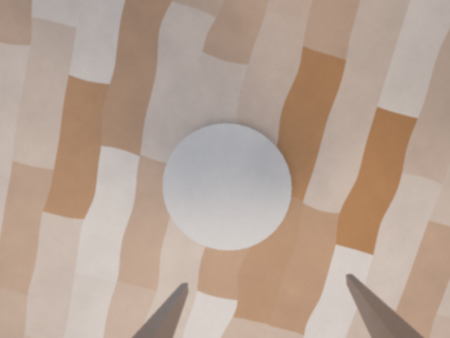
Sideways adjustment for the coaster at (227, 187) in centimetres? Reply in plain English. It's 2.9 centimetres to the left.
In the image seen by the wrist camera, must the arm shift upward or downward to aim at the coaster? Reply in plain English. Up, in the camera frame.
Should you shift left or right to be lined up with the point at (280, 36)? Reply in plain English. I'm going with right.
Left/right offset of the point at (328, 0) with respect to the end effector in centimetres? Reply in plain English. 4.6 centimetres to the right.
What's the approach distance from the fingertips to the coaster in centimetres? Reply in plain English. 8.7 centimetres ahead.
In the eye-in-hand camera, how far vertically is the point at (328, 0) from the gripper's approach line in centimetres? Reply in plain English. Target offset 17.3 centimetres up.
